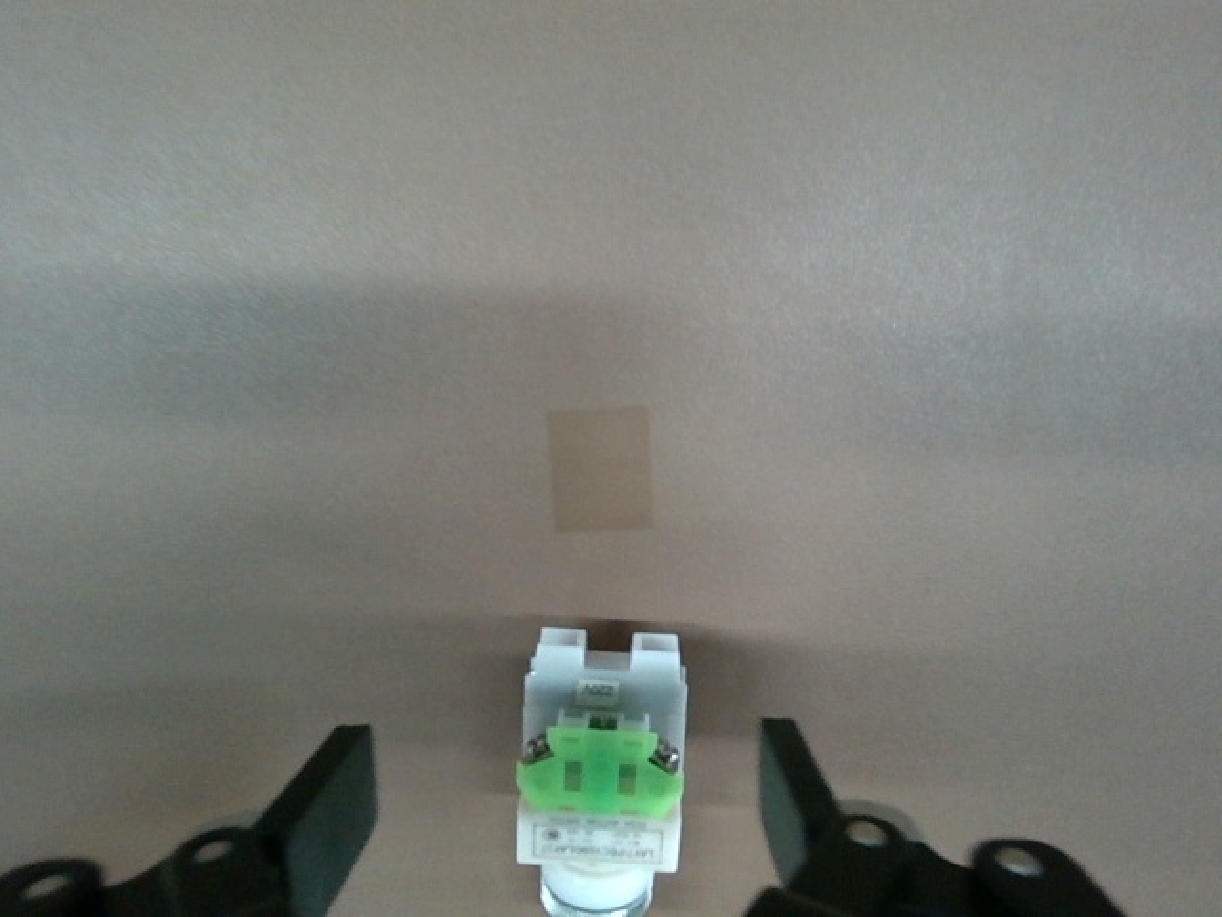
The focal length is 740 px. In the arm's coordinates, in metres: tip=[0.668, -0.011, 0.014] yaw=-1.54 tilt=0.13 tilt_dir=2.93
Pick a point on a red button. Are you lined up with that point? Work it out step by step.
Red button: pixel (598, 784)
Where the gripper would land: (570, 746)
Gap right in the image ≈ 0.007 m
Gap up in the image ≈ -0.006 m
Image right, in the arm's axes = (cos(yaw), sin(yaw)) = (cos(-1.54), sin(-1.54)) = (0.031, -1.000)
Image up, in the arm's axes = (-sin(yaw), cos(yaw)) = (1.000, 0.031)
Move = gap right × image right + gap up × image up = 0.007 × (0.031, -1.000) + (-0.006) × (1.000, 0.031) = (-0.006, -0.007) m
New position = tip + move = (0.668, -0.011) + (-0.006, -0.007) = (0.662, -0.018) m
Distance to move = √((-0.006)² + (-0.007)²) = 0.009 m
Lined up (within 0.02 m)? 0.009 < 0.02, so yes
